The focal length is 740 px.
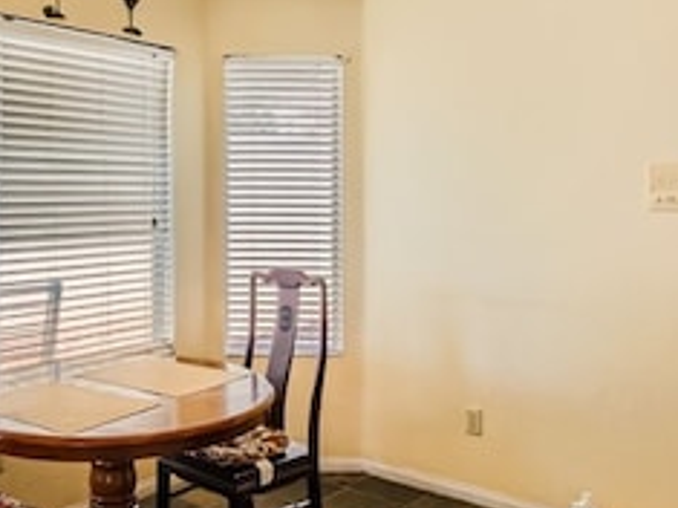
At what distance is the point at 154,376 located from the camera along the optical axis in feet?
8.47

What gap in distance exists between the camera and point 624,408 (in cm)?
327

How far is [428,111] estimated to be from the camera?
11.7 ft

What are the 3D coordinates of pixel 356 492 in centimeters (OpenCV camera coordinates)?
(3, 110, 364)

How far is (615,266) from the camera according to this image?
10.6ft

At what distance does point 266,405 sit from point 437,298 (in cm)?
152

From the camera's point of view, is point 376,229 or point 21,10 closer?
point 21,10

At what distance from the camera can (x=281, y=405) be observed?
298 centimetres

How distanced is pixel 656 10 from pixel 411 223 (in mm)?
1326

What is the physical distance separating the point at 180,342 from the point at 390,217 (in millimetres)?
1195

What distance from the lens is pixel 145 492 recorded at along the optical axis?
11.1 feet

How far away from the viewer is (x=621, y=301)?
324 centimetres

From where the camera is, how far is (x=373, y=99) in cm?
371

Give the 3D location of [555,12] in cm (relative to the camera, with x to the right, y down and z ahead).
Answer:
(86, -102, 325)

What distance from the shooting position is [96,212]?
3.17 metres

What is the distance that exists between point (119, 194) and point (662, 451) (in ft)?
8.00

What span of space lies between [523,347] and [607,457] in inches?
20.2

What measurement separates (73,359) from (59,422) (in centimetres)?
113

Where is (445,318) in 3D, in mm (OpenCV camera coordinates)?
(443, 283, 3621)

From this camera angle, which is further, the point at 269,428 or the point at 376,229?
the point at 376,229
